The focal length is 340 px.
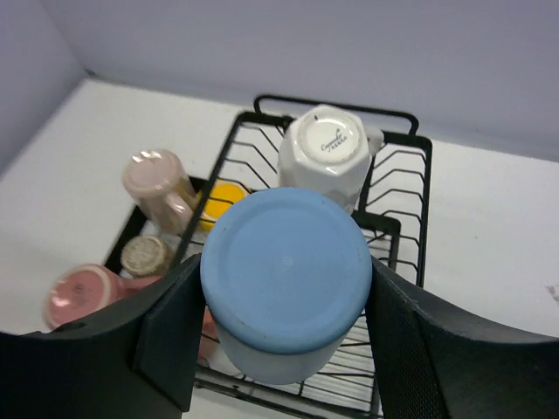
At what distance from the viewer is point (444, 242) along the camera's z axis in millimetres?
549

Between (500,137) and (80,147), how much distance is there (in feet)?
2.746

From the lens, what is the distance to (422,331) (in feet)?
0.269

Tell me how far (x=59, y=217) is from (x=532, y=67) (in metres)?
0.833

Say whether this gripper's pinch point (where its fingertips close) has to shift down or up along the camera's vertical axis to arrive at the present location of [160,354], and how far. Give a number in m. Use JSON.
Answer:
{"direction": "down", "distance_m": 0.021}

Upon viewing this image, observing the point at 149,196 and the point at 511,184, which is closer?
the point at 149,196

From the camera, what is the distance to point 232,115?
2.385ft

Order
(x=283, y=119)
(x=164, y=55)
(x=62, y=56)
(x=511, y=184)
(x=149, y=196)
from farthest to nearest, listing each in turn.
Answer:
(x=62, y=56) > (x=164, y=55) > (x=511, y=184) > (x=149, y=196) > (x=283, y=119)

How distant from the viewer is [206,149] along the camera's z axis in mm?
681

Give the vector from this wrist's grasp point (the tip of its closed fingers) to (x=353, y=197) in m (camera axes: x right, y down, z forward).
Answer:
(0.057, -0.032, 0.139)

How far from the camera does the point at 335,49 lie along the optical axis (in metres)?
0.599

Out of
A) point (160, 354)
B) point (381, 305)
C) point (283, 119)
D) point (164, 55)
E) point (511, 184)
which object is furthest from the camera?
point (164, 55)

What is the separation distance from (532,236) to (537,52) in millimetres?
280

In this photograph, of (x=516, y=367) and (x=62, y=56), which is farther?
(x=62, y=56)

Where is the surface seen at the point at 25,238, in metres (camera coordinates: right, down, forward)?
(-0.462, 0.042, 0.601)

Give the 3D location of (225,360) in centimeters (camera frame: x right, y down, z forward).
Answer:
(-8.4, 20.1, 47.3)

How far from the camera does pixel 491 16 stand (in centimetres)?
48.4

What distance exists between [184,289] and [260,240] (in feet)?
0.099

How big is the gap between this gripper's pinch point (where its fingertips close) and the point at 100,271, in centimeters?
33.9

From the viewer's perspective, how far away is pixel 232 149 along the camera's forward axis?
26.62 inches

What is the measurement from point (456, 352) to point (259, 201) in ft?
0.269

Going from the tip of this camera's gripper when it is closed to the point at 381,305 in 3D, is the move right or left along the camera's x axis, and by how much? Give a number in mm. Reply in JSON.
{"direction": "right", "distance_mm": 34}

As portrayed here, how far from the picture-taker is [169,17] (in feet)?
2.119

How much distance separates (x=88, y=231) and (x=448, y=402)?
0.654 metres

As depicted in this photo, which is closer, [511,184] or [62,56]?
[511,184]

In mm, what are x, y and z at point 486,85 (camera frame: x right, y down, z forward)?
(334, -218, 569)

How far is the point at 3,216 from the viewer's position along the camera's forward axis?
0.630 m
